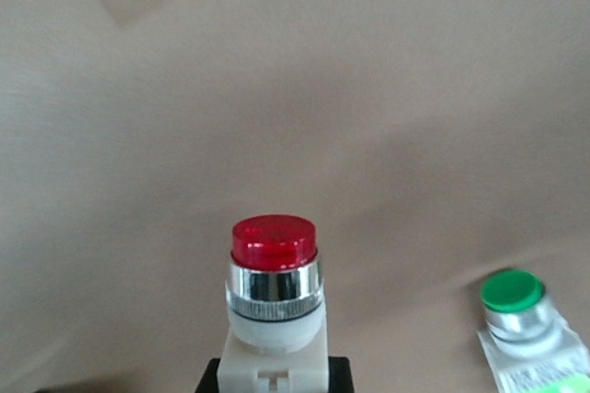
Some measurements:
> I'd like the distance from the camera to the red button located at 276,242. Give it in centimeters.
13.5 centimeters
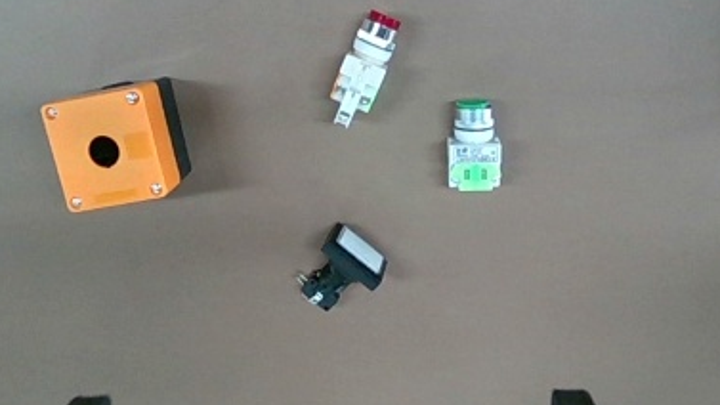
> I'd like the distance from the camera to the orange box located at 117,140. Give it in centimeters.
50.0 centimeters
